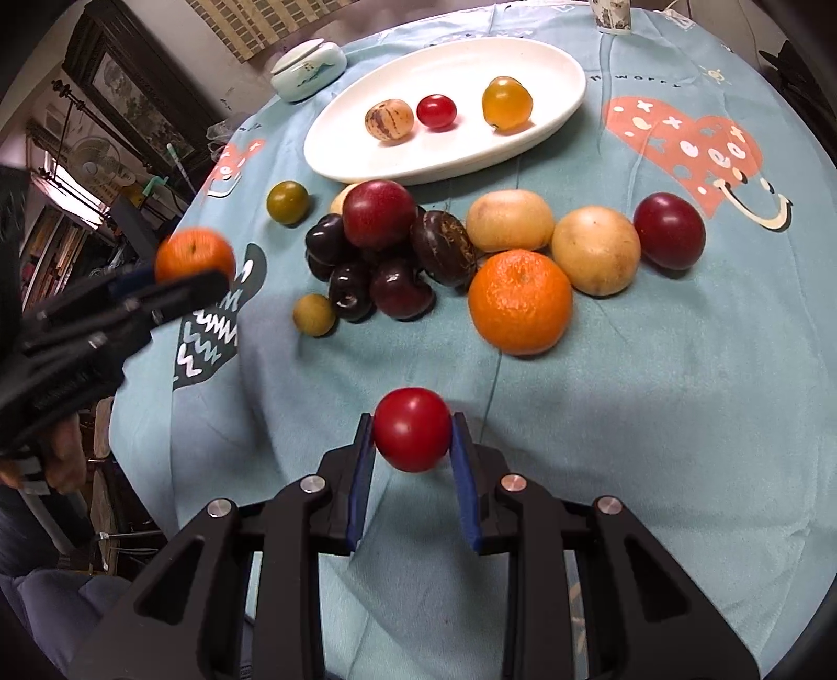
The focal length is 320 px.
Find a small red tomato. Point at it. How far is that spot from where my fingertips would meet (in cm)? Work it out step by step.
Where the fingertips would meet: at (417, 430), depth ~ 12.9 cm
Small red tomato: at (413, 429), depth ~ 10.9 cm
Forward = object depth - fingertip depth = 10.9 - 12.9 = -2.0 cm
Right of the fingertips ~ -0.2 cm
Down from the fingertips ~ -0.6 cm
Distance = sqrt(forward**2 + right**2 + down**2) = sqrt((-2.0)**2 + (-0.2)**2 + (-0.6)**2) = 2.1 cm
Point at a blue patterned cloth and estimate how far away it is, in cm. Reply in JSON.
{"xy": [655, 392], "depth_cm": 11.4}
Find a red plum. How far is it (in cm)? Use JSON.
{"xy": [379, 213], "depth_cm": 14.3}
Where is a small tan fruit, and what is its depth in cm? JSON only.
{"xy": [314, 313], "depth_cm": 18.1}
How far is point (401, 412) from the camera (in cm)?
11.2
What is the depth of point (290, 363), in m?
0.195
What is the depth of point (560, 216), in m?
0.162
